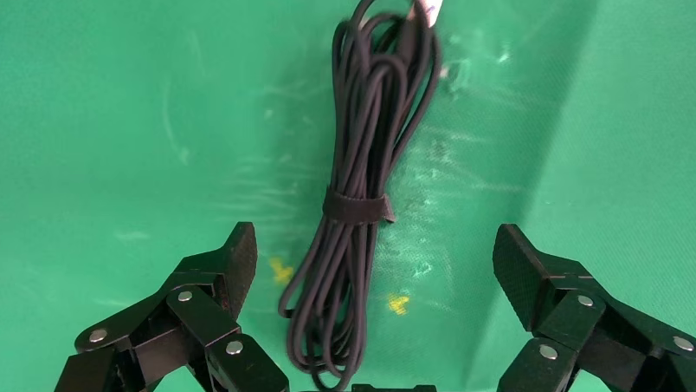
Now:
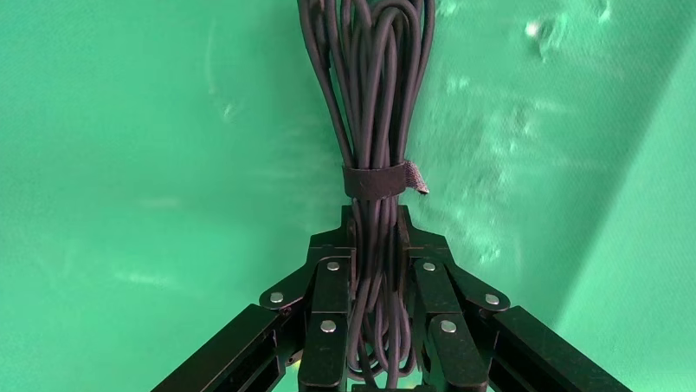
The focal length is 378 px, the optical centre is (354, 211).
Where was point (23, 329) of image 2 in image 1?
[11, 355]
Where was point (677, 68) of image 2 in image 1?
[568, 101]
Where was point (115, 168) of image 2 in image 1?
[87, 206]
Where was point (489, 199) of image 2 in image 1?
[419, 220]
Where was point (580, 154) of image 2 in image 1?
[494, 178]
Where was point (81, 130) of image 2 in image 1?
[56, 174]
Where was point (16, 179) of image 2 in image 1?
out of view
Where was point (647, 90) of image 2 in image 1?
[545, 120]
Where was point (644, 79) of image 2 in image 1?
[542, 111]
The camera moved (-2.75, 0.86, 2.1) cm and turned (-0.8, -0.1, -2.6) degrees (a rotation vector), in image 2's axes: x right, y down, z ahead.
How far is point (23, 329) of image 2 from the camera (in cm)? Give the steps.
Match in image 1: (11, 355)
Lens distortion: small
With the camera's turn undone = (11, 355) rotated by (0.8, 0.1, 2.6) degrees = (8, 333)
Parallax in x = 8 - 23 = -15 px
Pixels from centre = 8 - 354 = -346 px
Depth = (focal length · move right - pixels from centre · move ahead) / parallax = (378 · (-2.75) - (-346) · 2.1) / (-15) = (-1039.5 - (-726.6)) / (-15) = -312.9 / (-15) = 20.9 cm
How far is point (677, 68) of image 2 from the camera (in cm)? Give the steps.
Match in image 1: (568, 101)
Lens distortion: small
With the camera's turn undone = (568, 101) rotated by (0.8, 0.1, 2.6) degrees = (575, 105)
Parallax in x = 575 - 677 = -102 px
Pixels from centre = 575 - 354 = 221 px
Depth = (focal length · move right - pixels from centre · move ahead) / parallax = (378 · (-2.75) - 221 · 2.1) / (-102) = (-1039.5 - 464.1) / (-102) = -1503.6 / (-102) = 14.7 cm
